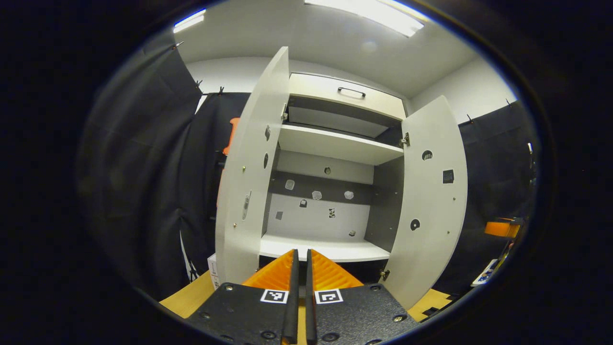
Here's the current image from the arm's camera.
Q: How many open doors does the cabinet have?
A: The cabinet has two open doors.
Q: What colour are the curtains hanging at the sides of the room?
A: The curtains are black.
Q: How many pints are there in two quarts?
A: There are four pints in two quarts.
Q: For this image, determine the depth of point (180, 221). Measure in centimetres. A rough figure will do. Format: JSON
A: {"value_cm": 66}
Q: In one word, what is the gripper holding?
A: Nothing
